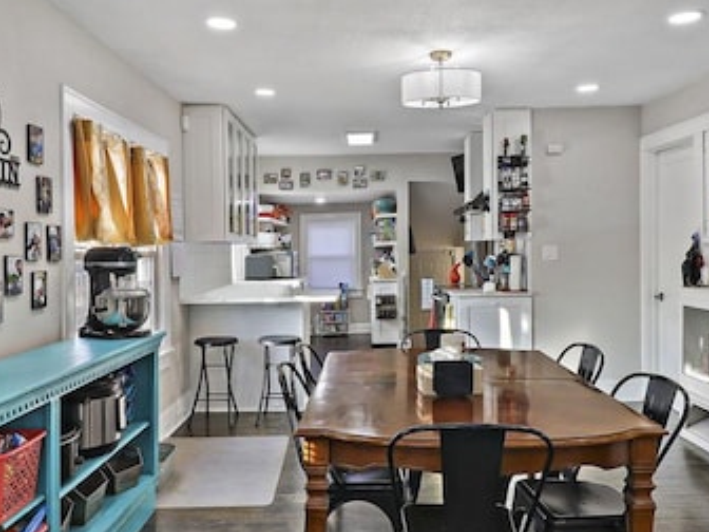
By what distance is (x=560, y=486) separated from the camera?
2.47m

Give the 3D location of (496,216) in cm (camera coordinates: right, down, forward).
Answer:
(123, -43, 574)

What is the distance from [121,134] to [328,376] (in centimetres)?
218

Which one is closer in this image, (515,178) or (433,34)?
(433,34)

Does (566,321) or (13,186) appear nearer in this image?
(13,186)

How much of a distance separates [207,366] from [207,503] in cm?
212

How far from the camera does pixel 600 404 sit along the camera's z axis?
8.09 feet

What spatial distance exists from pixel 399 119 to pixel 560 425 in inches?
173

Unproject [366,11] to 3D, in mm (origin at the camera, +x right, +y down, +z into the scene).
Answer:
(62, -1263, 3340)

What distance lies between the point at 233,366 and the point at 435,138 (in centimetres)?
334

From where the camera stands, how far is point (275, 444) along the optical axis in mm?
4608

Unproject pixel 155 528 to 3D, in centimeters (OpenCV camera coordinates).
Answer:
(-95, 126, 327)

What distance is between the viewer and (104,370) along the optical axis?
2.82 m

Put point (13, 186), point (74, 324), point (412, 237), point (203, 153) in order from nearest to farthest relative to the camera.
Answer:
point (13, 186)
point (74, 324)
point (203, 153)
point (412, 237)

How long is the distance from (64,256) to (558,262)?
3.87 m

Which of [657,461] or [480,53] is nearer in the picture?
[657,461]

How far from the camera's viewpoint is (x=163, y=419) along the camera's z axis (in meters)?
4.87

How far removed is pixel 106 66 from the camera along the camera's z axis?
3944 mm

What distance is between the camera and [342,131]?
684 cm

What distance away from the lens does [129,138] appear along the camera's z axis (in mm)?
4316

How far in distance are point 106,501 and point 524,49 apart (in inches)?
129

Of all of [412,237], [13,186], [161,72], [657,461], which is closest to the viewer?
[657,461]

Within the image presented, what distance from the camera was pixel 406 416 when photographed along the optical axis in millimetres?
2310
